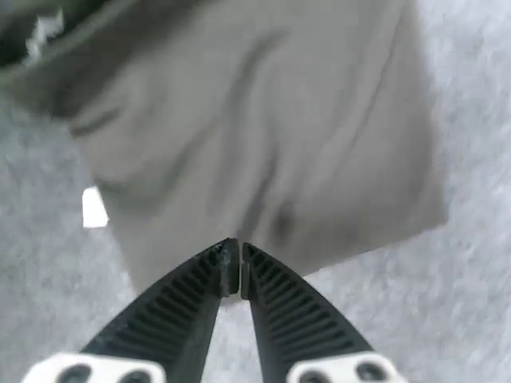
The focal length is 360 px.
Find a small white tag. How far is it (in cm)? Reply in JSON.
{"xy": [94, 213], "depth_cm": 18.7}
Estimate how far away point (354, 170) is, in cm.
18.8
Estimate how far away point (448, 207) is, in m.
0.195
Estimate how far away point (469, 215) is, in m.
0.197
